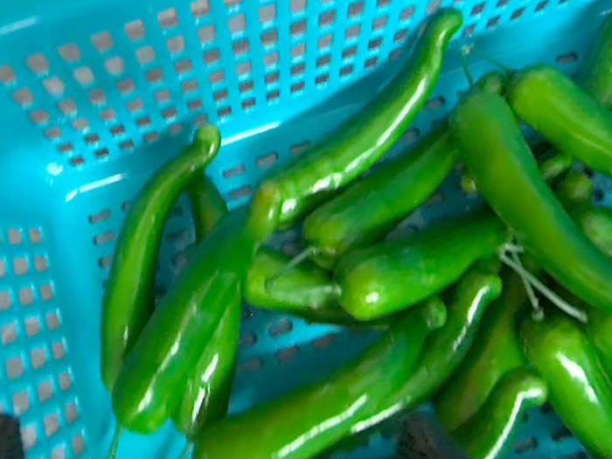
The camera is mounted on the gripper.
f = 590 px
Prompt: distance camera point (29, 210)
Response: 0.22 m

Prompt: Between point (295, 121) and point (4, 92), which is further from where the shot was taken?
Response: Point (295, 121)

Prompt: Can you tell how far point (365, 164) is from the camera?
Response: 0.24 m

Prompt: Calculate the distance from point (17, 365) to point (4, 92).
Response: 0.09 m

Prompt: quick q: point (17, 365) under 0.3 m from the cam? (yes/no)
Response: Yes

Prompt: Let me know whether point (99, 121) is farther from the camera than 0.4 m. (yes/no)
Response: No

